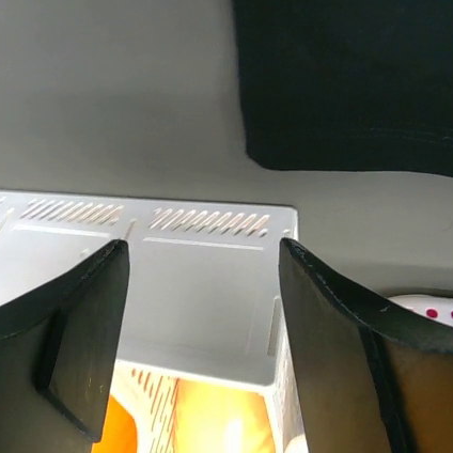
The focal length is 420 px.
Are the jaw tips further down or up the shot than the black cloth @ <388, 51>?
Down.
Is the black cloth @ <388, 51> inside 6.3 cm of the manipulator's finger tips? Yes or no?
No.
